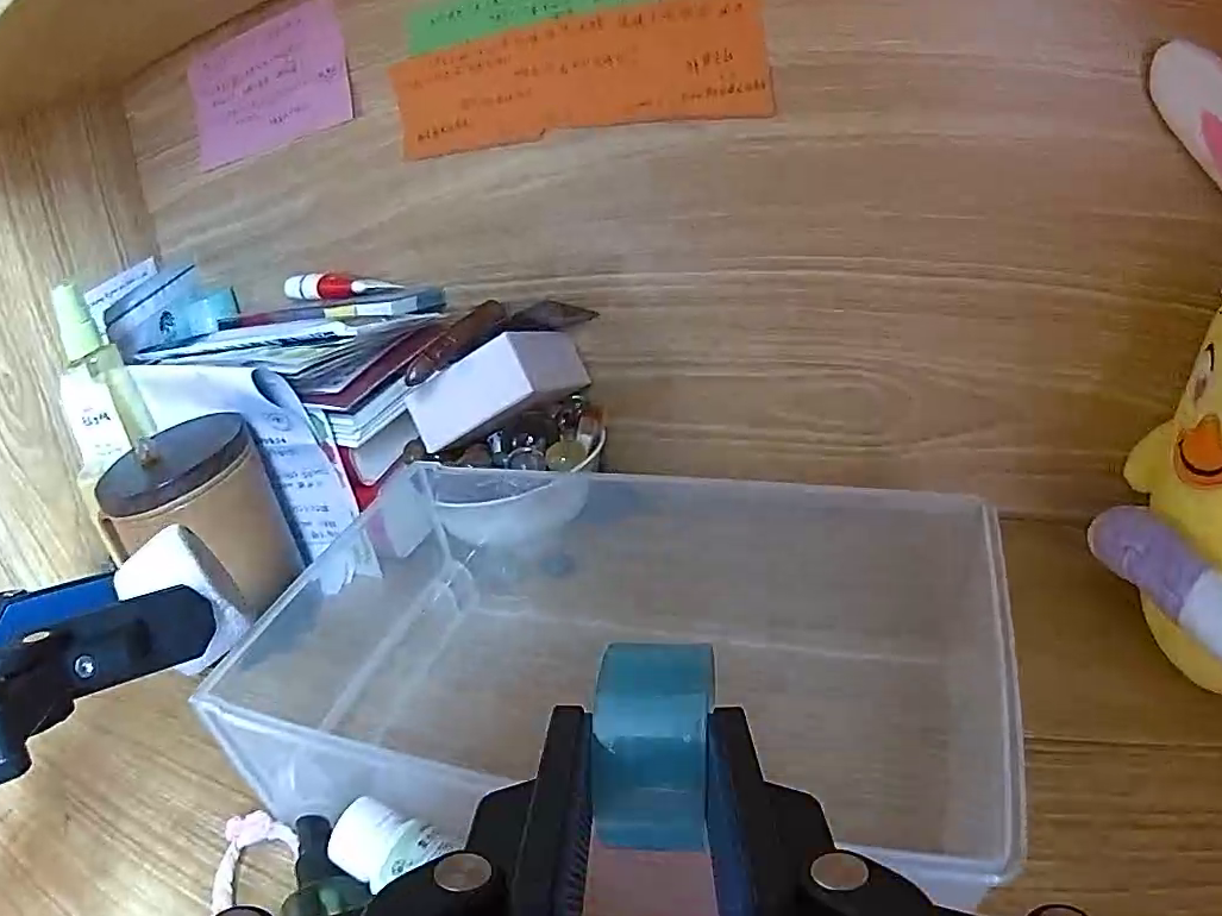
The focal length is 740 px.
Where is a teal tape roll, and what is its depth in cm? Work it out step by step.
Location: (650, 688)
Edge pixels: (647, 850), (655, 644)
Apparent size = sqrt((655 - 647)^2 + (850 - 644)^2) = 206 px
Actual size: about 3.6 cm
Depth = focal length * actual size / apparent size = 740 * 3.6 / 206 = 12.9 cm
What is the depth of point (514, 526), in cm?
35.1
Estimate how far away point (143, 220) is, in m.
0.43
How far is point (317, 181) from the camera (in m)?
0.39
